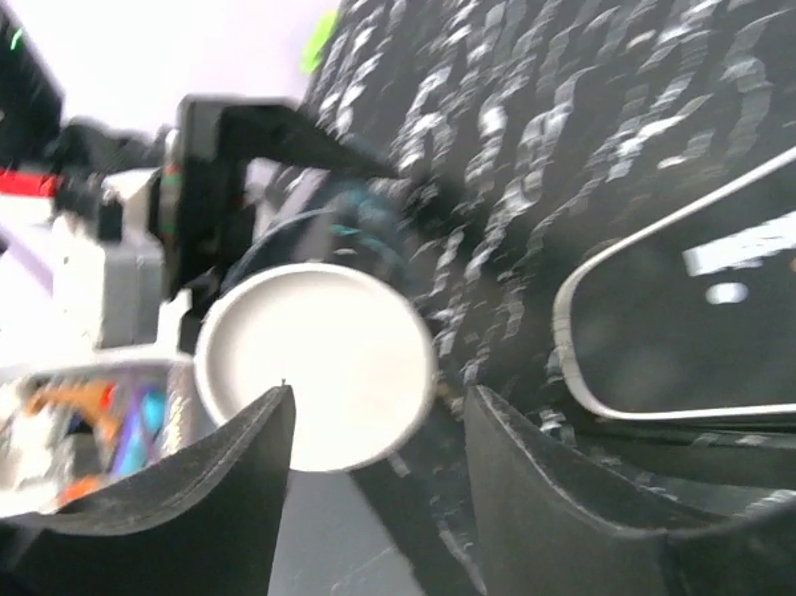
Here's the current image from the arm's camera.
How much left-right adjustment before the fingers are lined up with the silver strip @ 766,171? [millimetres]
right: 193 millimetres
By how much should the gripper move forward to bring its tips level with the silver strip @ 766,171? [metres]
around 0.164 metres
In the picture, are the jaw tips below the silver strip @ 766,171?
yes
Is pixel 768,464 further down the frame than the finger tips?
yes
